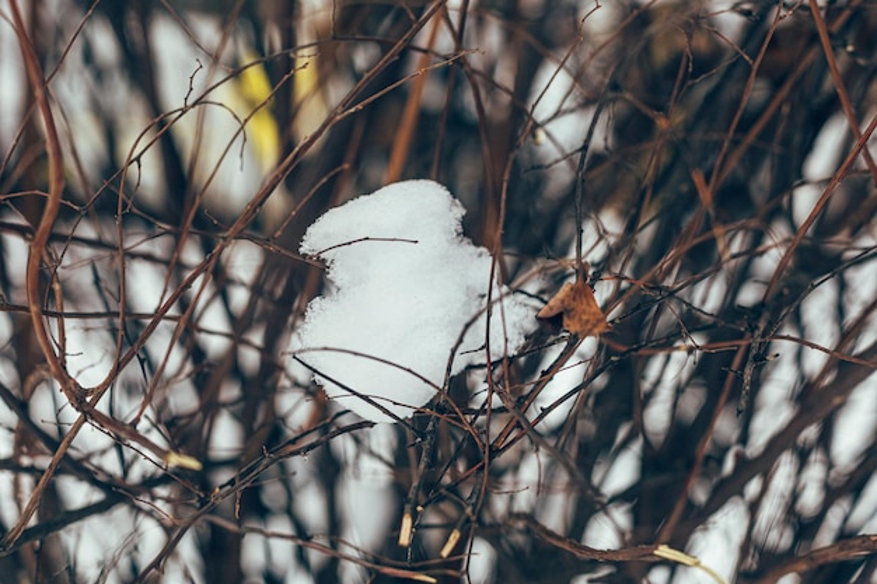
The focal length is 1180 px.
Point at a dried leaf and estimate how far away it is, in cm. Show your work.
Location: (576, 310)
Edge pixels: (554, 296), (608, 328)
Size in the image = sqrt((608 - 554)^2 + (328 - 296)^2) = 63 px
Physical size: about 2.8 cm
Distance = focal length * physical size / size in the image = 1180 * 2.8 / 63 = 52.4 cm
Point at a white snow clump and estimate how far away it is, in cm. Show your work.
Location: (399, 301)
Edge pixels: (374, 419), (427, 181)
Size in the image = sqrt((427 - 374)^2 + (419 - 181)^2) = 244 px
Physical size: about 11.5 cm
Distance = focal length * physical size / size in the image = 1180 * 11.5 / 244 = 55.6 cm
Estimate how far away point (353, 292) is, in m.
0.564
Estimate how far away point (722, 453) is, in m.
0.833
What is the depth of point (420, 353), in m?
0.548
